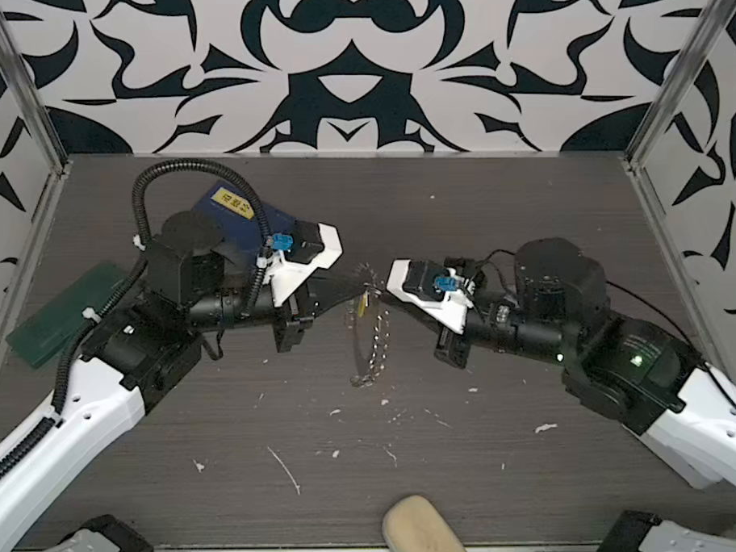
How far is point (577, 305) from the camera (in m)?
0.498
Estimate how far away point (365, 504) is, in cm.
82.1
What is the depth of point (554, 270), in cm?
50.1
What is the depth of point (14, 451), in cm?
44.5
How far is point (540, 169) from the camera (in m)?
1.259
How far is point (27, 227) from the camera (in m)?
1.179
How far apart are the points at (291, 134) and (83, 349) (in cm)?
78.2
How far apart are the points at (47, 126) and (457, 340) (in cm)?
93.6
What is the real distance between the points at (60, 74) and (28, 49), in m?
0.067
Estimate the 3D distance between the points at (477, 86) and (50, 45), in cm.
77.9
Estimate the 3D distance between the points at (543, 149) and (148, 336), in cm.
99.8
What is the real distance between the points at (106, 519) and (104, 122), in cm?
77.1
